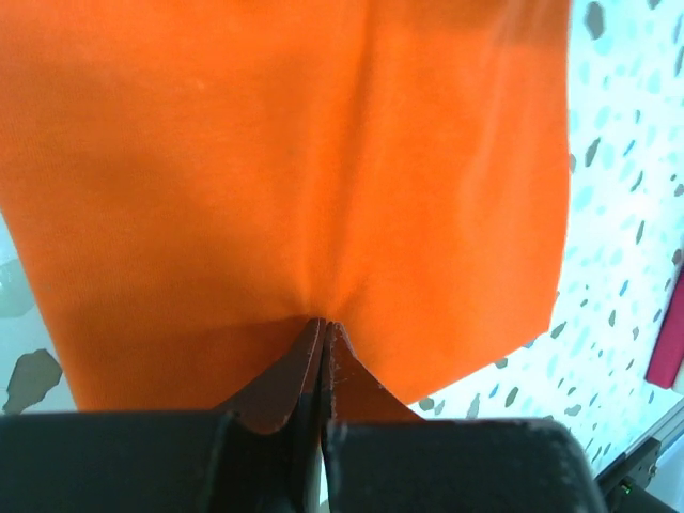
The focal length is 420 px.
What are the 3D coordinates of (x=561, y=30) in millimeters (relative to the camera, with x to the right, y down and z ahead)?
(93, -101, 180)

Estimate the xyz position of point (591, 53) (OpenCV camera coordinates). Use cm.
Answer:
(12.9, -11.0, 21.9)

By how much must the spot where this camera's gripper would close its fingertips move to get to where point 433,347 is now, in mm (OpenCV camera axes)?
(44, 13, 28)

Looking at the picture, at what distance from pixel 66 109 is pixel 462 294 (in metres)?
0.149

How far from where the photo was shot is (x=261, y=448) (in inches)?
1.74

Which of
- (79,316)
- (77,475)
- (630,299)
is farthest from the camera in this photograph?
(630,299)

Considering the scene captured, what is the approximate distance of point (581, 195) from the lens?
25.4 centimetres

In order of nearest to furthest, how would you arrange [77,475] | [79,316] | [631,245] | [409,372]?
[77,475]
[79,316]
[409,372]
[631,245]

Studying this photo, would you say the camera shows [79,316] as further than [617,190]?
No

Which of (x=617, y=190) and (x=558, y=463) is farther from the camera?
(x=617, y=190)

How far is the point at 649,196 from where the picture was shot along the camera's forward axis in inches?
12.12

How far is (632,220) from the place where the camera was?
30.4 cm

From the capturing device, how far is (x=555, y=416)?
326 millimetres

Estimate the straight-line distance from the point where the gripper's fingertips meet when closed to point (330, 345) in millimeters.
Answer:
32

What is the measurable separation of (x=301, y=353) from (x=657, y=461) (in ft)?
2.044

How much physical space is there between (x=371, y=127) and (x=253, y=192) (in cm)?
4.7

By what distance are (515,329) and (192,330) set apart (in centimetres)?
15.4

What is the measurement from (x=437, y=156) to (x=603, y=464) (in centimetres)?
43.2

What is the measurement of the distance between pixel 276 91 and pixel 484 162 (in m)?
0.091

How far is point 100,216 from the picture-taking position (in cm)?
10.6

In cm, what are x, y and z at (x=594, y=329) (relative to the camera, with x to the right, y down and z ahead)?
(19.0, 5.4, 32.0)

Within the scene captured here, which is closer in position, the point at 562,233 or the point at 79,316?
the point at 79,316

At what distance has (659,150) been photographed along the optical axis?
295 millimetres

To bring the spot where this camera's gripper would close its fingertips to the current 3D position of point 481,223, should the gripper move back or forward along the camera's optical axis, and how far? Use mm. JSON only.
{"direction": "forward", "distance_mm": 29}

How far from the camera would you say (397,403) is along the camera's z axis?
7.7cm

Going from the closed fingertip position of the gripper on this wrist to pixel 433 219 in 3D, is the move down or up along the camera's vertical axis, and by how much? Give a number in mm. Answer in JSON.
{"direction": "up", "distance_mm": 40}

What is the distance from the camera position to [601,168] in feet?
0.847
